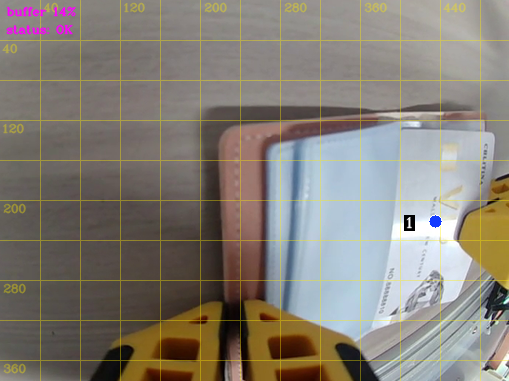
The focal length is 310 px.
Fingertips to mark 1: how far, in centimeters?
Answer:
Mark 1 is located 9.1 centimeters from the end effector's fingertips.
